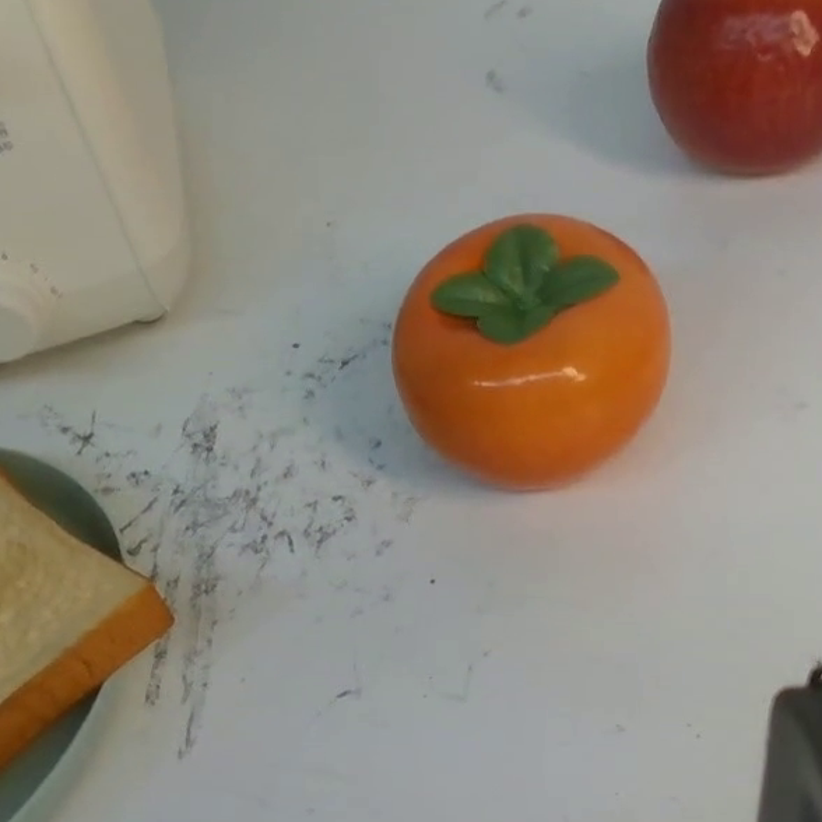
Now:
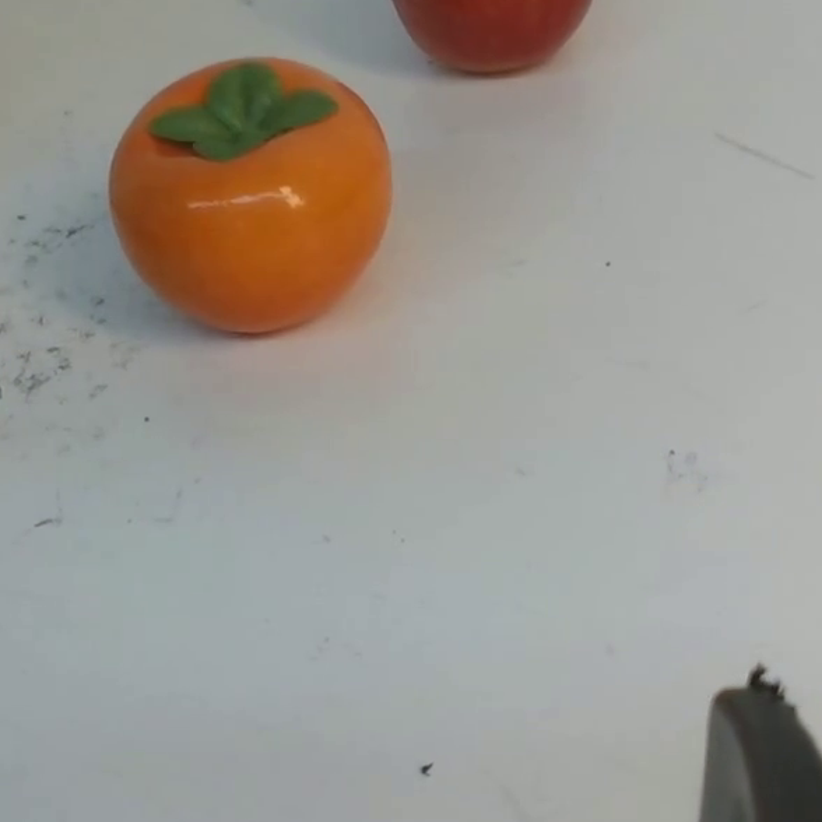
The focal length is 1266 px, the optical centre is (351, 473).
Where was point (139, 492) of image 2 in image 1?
[432, 665]
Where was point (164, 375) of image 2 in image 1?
[446, 531]
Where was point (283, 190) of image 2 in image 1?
[567, 370]
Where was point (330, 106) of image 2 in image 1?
[610, 277]
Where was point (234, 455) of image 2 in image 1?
[521, 626]
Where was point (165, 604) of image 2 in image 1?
[468, 794]
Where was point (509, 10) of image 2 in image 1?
[782, 120]
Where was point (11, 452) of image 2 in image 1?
[308, 613]
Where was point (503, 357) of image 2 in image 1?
[791, 520]
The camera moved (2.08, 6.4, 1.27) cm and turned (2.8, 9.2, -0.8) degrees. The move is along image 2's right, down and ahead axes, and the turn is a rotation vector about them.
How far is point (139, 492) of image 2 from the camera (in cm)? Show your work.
Match in image 1: (432, 665)
Lens distortion: small
Corrected for the turn = (432, 665) rotated by (-2.8, -9.2, 0.8) degrees = (225, 729)
Parallax in y = 729 - 492 = 237 px
Pixels from centre = 729 - 473 = 256 px
Depth = (focal length * move down - pixels from centre * move ahead) / parallax = (1266 * 6.4 - 256 * 1.27) / 237 = (8102.4 - 325.12) / 237 = 7777.28 / 237 = 32.8 cm
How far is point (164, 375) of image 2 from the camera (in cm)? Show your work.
Match in image 1: (446, 531)
Lens distortion: small
Corrected for the turn = (446, 531) rotated by (-2.8, -9.2, 0.8) degrees = (241, 593)
Parallax in y = 593 - 375 = 218 px
Pixels from centre = 593 - 473 = 120 px
Depth = (focal length * move down - pixels from centre * move ahead) / parallax = (1266 * 6.4 - 120 * 1.27) / 218 = (8102.4 - 152.4) / 218 = 7950 / 218 = 36.5 cm
